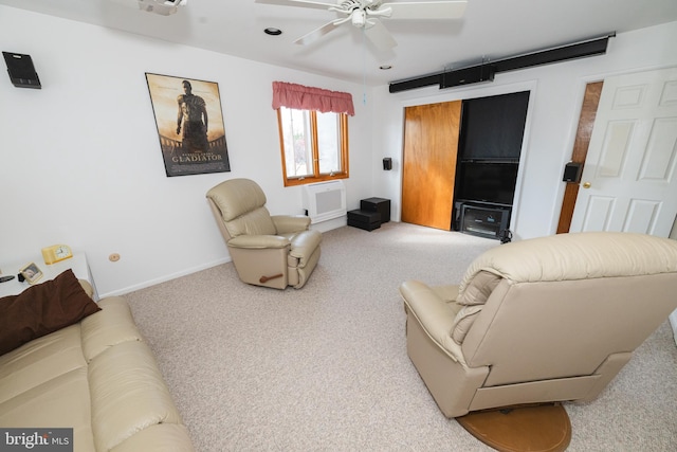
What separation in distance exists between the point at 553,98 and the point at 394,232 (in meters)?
2.54

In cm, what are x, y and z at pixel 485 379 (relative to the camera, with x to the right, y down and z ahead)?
(61, 63, 108)

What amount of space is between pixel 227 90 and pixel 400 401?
3292 mm

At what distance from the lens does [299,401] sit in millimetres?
1434

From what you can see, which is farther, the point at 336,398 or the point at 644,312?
the point at 336,398

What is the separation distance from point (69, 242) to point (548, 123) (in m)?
5.06

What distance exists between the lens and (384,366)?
1.65 metres

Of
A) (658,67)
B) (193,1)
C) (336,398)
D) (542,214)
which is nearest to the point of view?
(336,398)

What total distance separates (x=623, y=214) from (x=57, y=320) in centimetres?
458

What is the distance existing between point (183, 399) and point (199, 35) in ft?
9.44

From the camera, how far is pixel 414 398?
1434mm

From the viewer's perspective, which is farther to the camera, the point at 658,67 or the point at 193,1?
the point at 658,67

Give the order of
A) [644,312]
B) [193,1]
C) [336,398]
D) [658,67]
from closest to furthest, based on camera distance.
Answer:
[644,312] < [336,398] < [193,1] < [658,67]

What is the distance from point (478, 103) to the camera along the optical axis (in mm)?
3602

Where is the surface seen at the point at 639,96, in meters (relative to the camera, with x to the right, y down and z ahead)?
(2.86, -1.23, 2.47)

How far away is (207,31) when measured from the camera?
2287mm

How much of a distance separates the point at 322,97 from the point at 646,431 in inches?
161

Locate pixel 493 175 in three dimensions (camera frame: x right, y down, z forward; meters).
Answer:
(2.17, -0.71, 3.64)

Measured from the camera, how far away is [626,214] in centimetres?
265

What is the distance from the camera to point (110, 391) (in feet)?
3.20

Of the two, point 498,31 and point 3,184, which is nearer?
point 3,184

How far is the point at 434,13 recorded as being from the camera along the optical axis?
1626 mm

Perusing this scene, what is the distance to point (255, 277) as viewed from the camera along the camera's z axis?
2.55 m
